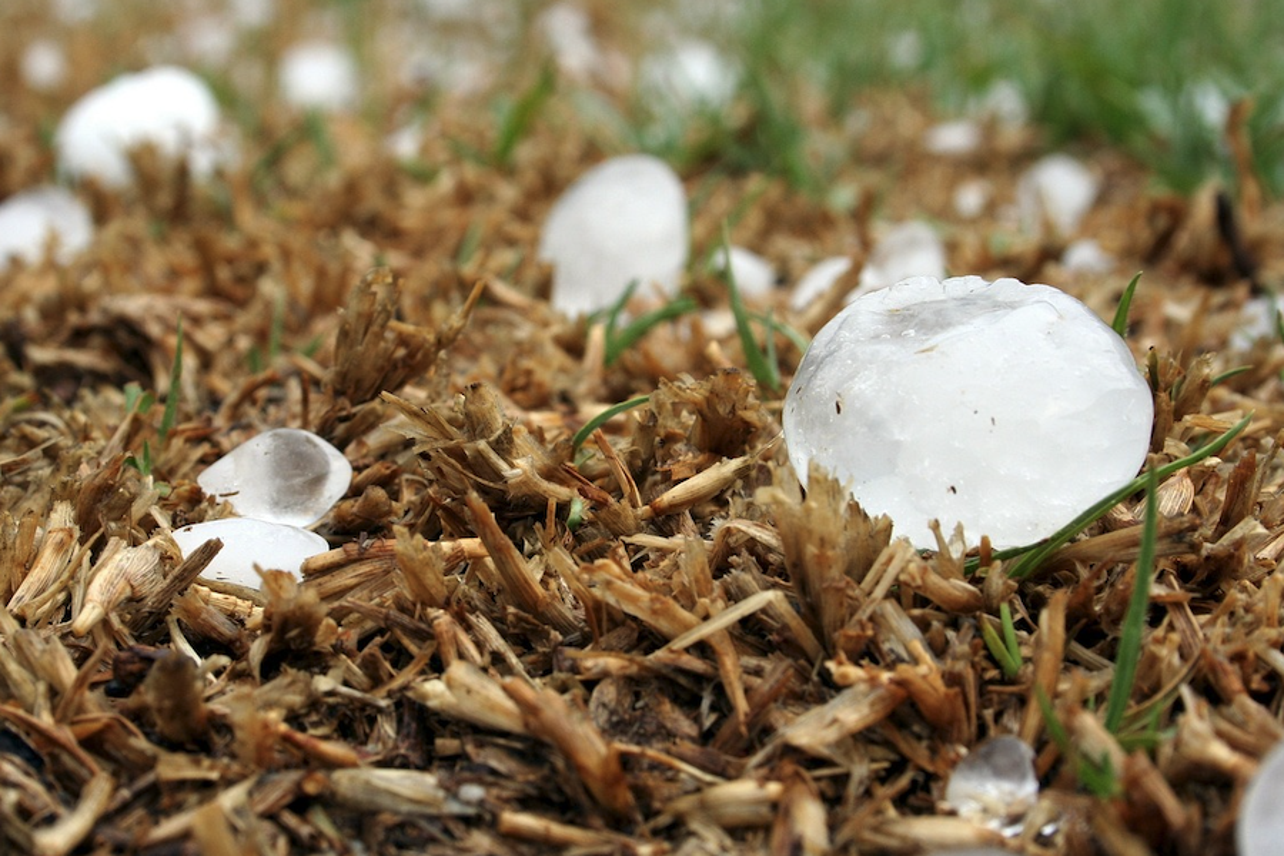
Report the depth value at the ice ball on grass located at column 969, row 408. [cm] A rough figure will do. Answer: I'd estimate 20 centimeters.
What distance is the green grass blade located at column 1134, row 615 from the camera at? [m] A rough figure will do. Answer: 0.18 meters or so.
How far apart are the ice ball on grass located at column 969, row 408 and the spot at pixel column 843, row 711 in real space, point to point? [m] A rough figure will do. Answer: Approximately 0.03 meters.
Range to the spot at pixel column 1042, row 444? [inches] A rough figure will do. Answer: Looks like 8 inches.
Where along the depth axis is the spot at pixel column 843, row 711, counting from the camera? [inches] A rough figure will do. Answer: About 8 inches.
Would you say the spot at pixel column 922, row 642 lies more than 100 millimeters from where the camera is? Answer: yes
